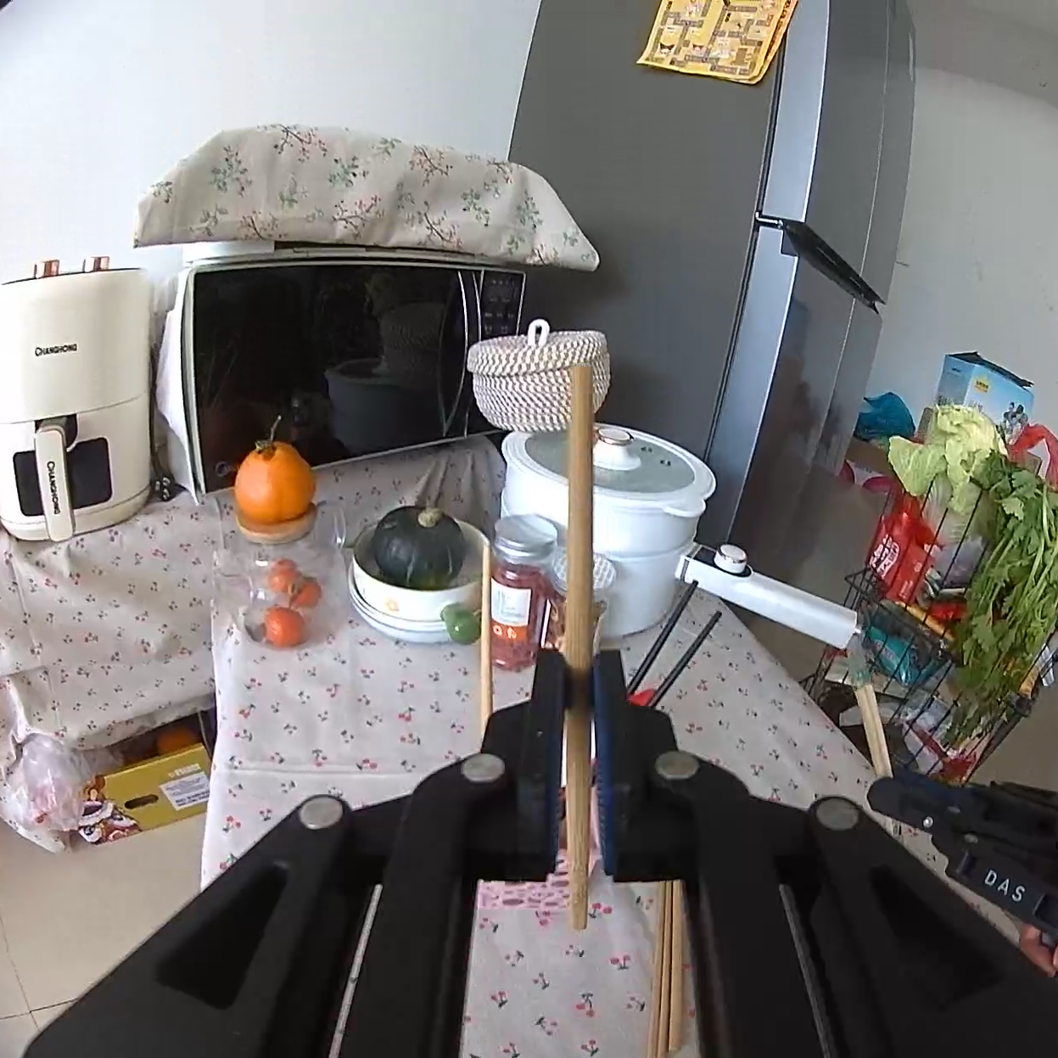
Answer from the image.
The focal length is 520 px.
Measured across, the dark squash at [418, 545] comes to 4.0 inches.
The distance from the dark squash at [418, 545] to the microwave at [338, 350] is 9.7 inches.
